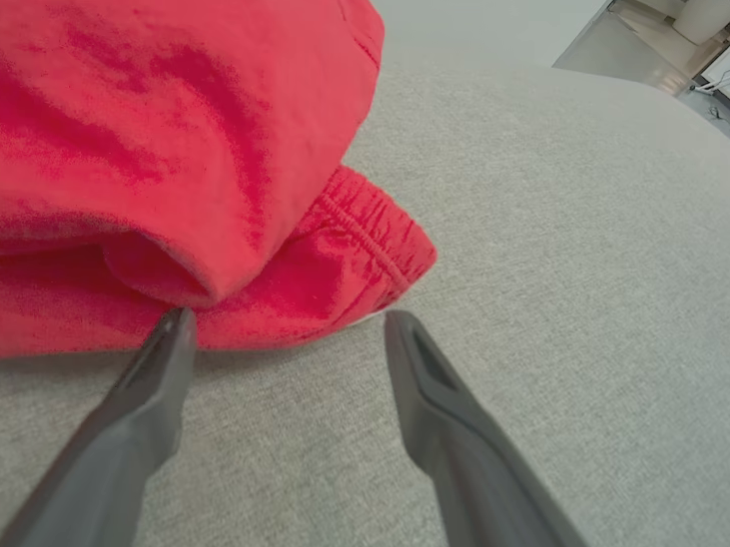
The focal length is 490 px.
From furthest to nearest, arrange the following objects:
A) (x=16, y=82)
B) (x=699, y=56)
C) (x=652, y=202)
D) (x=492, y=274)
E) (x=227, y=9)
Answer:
1. (x=699, y=56)
2. (x=652, y=202)
3. (x=492, y=274)
4. (x=227, y=9)
5. (x=16, y=82)

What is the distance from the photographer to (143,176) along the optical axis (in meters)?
0.10

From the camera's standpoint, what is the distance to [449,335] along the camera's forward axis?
0.20 m

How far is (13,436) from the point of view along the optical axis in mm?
111

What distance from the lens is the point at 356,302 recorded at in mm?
150

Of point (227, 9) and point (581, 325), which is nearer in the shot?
point (227, 9)

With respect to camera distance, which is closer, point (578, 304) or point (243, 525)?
point (243, 525)

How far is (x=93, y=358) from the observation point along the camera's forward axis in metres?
0.13

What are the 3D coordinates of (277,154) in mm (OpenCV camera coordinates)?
(-20, -28, 112)

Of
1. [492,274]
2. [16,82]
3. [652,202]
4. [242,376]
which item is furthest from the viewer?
[652,202]

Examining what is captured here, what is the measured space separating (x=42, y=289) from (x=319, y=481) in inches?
3.56

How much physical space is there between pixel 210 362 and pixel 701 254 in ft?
1.21

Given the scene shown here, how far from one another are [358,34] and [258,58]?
0.05 meters

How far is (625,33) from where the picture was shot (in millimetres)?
3465

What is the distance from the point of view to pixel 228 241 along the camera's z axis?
108 mm

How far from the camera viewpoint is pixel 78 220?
0.297 feet

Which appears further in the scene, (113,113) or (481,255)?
(481,255)

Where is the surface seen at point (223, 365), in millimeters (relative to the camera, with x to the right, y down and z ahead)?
(-43, 28, 144)

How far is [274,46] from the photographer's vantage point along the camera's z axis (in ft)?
0.37

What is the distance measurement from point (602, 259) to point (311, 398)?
0.22 metres

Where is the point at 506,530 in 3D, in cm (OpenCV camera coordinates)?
(1.8, 3.4, 6.7)

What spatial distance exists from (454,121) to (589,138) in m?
0.16
